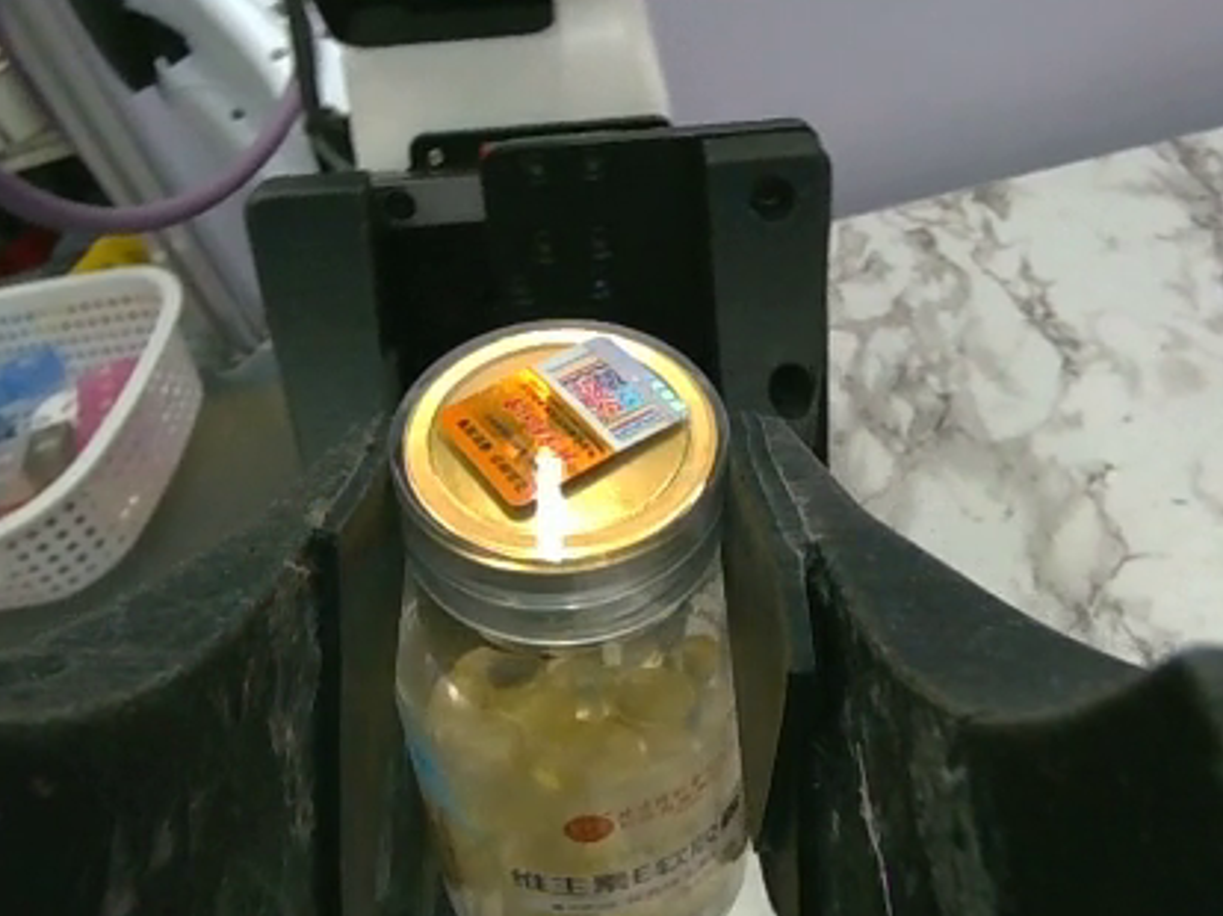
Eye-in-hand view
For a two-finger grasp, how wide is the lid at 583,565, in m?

Around 0.032 metres, I'd say.

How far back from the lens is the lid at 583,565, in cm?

Around 11.9 centimetres.

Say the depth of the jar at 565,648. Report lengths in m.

It's roughly 0.125 metres from the lens.

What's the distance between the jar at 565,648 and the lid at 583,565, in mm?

Around 12 millimetres.

